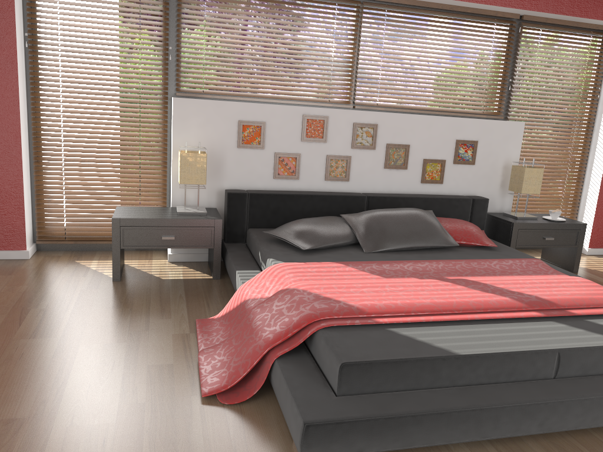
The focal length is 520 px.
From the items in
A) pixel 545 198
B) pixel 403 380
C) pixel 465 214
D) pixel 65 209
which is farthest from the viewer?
pixel 545 198

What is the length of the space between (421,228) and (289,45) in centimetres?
177

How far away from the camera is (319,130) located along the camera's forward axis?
157 inches

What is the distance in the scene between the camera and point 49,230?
3.91 metres

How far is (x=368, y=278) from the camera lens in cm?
274

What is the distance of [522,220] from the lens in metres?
4.22

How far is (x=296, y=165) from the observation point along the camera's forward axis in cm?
399

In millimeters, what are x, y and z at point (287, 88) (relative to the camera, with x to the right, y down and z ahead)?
(-114, -1088, 4131)

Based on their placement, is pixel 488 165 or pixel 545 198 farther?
pixel 545 198

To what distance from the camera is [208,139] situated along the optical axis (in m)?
3.79

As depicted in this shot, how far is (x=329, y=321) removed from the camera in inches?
84.9

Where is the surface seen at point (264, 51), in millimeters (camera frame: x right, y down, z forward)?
(-292, -1364, 4080)

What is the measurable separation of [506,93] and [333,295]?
127 inches

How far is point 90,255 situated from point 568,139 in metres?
4.38

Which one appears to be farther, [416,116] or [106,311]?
[416,116]

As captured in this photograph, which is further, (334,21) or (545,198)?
(545,198)

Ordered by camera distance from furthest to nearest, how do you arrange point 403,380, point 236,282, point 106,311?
point 236,282 > point 106,311 > point 403,380

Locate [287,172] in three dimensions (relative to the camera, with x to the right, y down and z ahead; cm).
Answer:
(-11, -41, 399)

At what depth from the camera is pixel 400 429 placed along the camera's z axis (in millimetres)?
1771

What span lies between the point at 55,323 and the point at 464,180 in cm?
327

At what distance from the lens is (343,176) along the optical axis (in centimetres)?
412

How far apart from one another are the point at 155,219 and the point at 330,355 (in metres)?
1.86

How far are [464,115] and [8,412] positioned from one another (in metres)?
3.99
